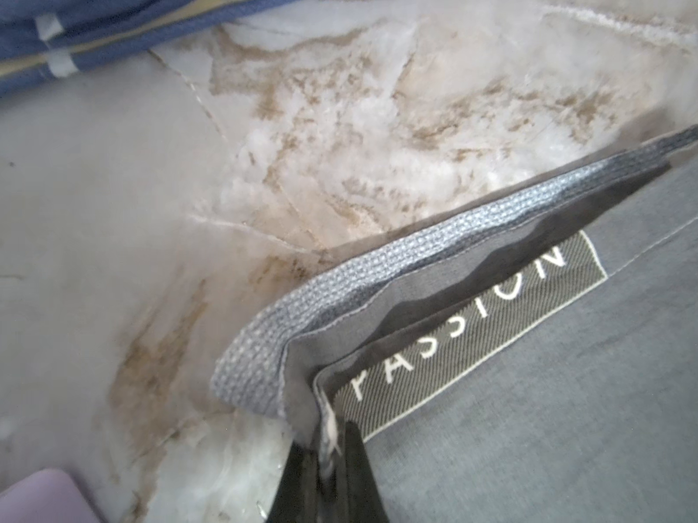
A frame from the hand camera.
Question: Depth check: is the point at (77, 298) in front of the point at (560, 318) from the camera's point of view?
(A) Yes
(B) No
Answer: A

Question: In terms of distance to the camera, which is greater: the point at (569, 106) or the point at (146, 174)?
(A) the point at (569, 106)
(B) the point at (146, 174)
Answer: A

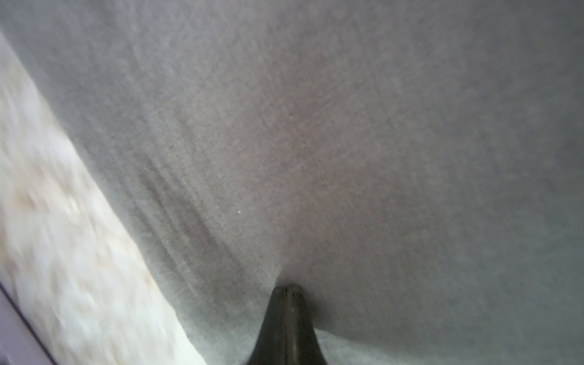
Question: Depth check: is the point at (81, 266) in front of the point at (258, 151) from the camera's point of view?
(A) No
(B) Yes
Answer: A

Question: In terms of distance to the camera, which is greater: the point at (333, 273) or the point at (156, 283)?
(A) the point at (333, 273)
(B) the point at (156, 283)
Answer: B

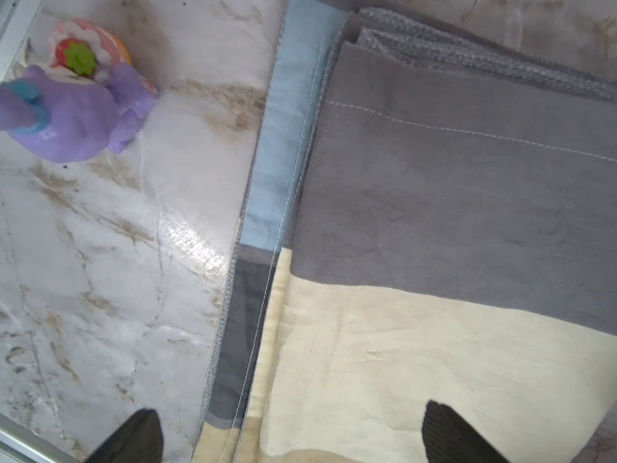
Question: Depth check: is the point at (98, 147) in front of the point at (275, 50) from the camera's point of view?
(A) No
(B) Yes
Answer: B

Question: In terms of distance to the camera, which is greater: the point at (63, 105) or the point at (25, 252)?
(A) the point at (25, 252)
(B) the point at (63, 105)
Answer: A

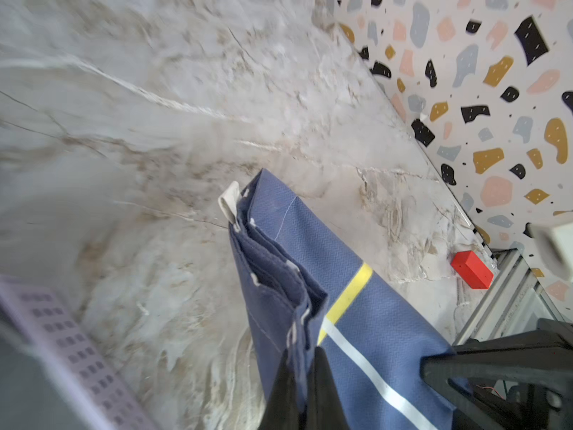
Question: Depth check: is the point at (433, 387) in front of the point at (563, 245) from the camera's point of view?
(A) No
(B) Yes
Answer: A

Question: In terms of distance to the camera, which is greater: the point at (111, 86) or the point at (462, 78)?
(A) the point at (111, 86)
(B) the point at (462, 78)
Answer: B

